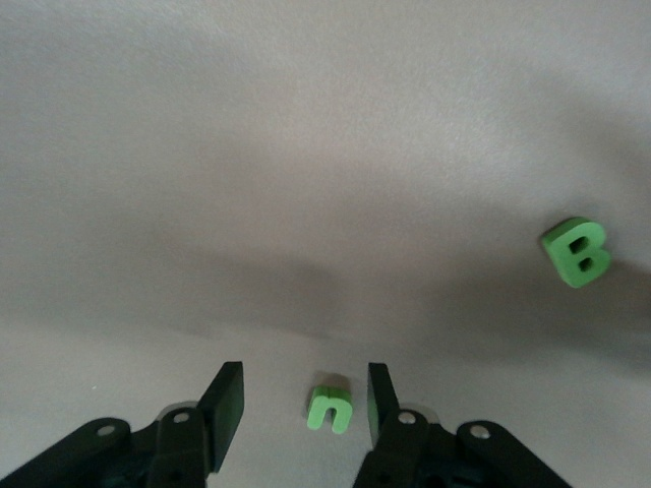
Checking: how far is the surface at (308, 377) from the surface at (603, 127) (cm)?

18.8

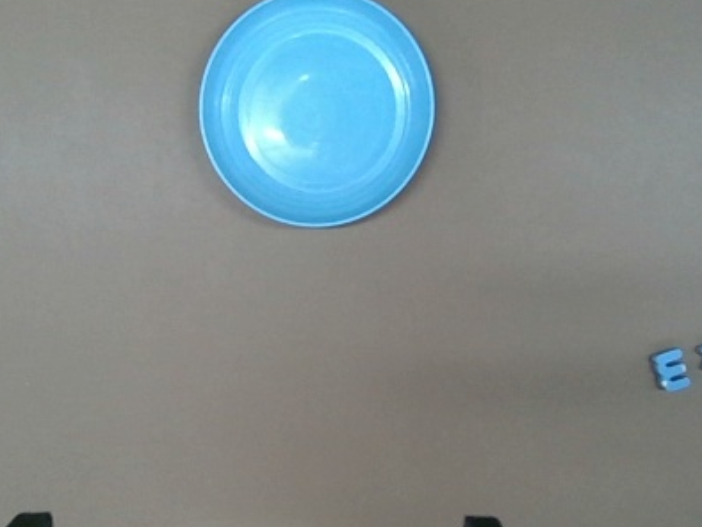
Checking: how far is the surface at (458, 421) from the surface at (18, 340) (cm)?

41.4

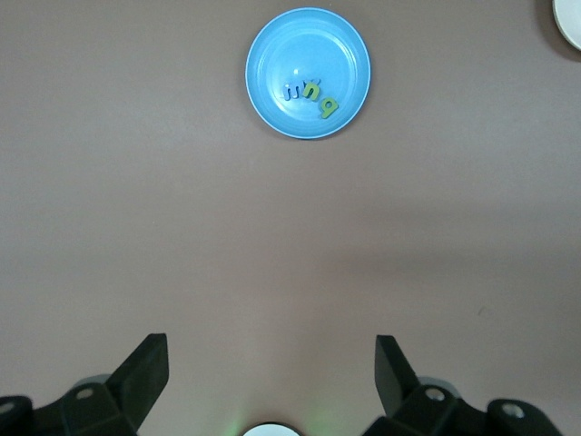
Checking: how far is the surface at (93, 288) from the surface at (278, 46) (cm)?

54.3

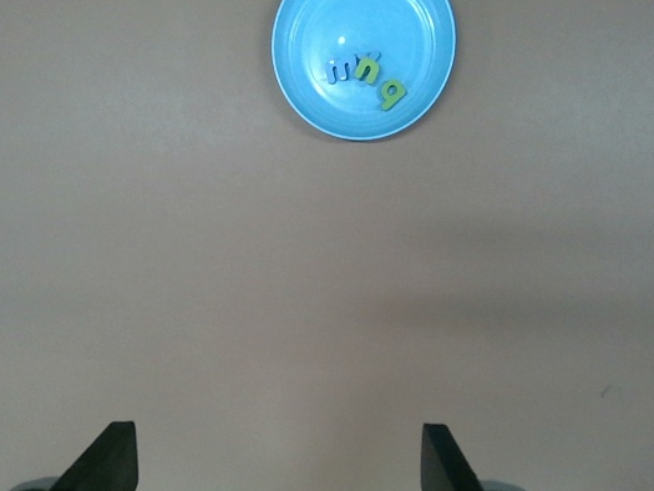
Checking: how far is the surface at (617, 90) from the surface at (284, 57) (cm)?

37.6

